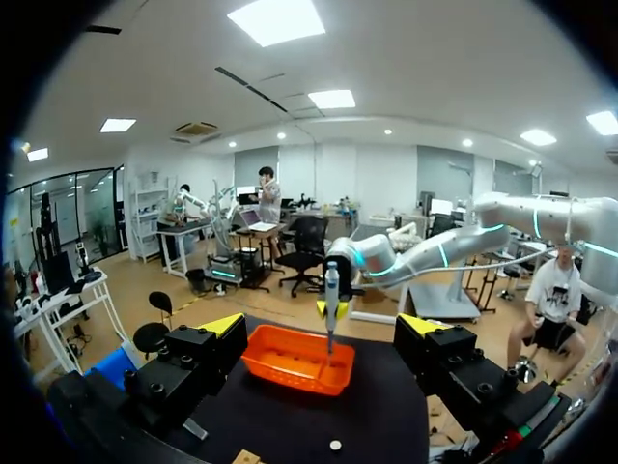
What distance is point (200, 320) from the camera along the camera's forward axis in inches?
69.54

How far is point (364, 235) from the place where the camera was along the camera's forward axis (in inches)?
85.86

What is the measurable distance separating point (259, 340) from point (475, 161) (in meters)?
6.050

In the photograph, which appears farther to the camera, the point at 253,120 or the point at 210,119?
the point at 253,120

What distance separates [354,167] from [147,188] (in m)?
4.924

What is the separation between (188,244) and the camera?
371.8 centimetres

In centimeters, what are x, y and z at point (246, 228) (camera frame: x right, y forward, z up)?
(-90.3, 246.9, 16.3)

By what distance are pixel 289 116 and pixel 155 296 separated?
3497 millimetres

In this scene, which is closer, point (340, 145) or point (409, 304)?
point (409, 304)

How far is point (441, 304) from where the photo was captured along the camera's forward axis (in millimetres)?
1916

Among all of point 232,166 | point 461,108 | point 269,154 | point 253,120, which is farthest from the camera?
point 232,166

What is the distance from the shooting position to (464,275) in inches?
108.90

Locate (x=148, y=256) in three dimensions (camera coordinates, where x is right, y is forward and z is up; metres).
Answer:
(-3.672, 3.285, -0.323)

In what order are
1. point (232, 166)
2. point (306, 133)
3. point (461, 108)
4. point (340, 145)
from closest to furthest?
point (461, 108) < point (306, 133) < point (340, 145) < point (232, 166)

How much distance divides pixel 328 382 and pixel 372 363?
14.8cm

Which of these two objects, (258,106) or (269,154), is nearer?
(258,106)

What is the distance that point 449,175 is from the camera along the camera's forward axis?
4293 millimetres

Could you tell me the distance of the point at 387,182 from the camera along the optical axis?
4.767 m

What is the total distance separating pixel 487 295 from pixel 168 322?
158.23 inches

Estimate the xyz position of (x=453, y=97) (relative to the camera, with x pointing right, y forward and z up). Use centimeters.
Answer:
(179.3, 176.7, 192.4)

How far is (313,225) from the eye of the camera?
134.56 inches

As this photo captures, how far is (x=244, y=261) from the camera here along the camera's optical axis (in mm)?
2619

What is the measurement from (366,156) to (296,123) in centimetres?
209.9
